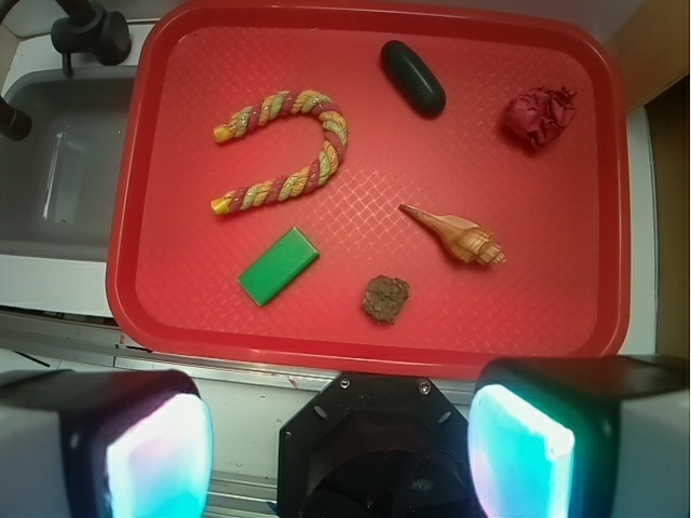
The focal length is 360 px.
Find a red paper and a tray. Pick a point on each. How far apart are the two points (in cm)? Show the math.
Red paper: pixel (537, 116), depth ≈ 26.4 cm
Tray: pixel (356, 337), depth ≈ 28.1 cm
Difference in the image plane ≈ 22.1 cm
Depth difference = 28.1 - 26.4 = 1.7 cm
Straight-line distance = √(difference in the image plane² + depth difference²) = √(22.1² + 1.7²) = 22.2 cm
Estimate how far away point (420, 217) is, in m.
0.28
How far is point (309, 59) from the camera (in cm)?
30.7
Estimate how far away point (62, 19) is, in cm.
29.9
